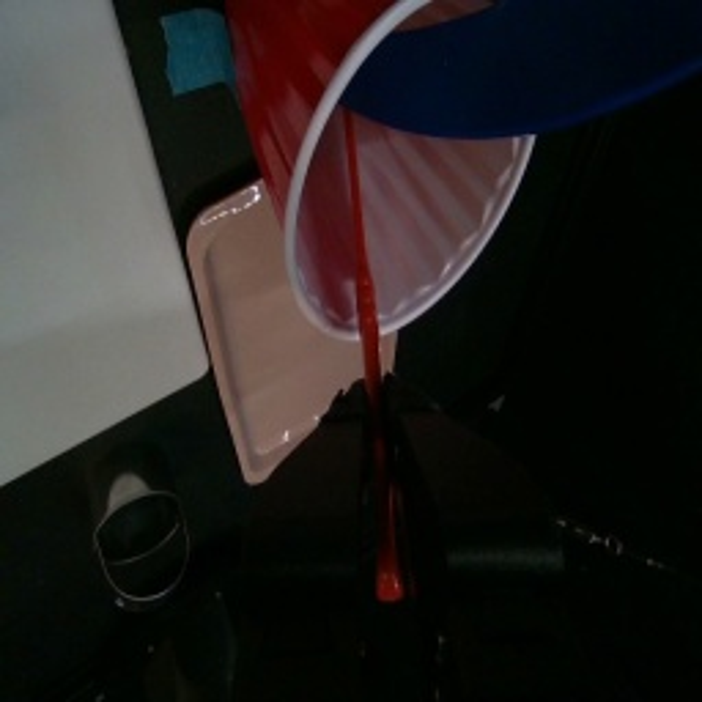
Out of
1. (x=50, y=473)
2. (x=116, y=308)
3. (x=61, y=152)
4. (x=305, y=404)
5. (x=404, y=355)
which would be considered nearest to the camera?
(x=61, y=152)

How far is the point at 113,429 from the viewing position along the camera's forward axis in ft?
0.895

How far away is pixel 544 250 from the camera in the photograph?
455 millimetres

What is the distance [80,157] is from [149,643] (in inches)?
13.98

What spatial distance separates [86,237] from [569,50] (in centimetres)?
20.5

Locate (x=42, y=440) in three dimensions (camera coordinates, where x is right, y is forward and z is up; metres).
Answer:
(-0.182, 0.248, -0.039)

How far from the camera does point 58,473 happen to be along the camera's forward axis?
26.8cm

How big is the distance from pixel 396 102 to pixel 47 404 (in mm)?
227

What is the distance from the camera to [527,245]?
448 mm

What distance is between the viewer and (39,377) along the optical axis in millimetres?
226

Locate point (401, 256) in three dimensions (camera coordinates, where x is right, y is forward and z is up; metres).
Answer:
(0.021, 0.185, 0.031)

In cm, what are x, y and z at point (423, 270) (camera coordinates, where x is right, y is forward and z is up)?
(3.0, 18.4, 2.6)

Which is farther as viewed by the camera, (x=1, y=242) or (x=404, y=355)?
(x=404, y=355)

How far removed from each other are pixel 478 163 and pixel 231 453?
26.9cm

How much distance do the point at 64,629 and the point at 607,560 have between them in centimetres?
55.3

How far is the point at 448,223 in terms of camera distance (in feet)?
0.599

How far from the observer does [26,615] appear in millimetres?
322

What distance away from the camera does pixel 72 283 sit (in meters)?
0.210

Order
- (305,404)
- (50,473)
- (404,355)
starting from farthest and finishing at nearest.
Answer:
(404,355) → (305,404) → (50,473)

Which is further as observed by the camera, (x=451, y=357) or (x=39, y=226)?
(x=451, y=357)

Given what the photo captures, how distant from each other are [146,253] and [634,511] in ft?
1.611

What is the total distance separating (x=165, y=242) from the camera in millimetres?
227

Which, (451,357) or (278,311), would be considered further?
(451,357)
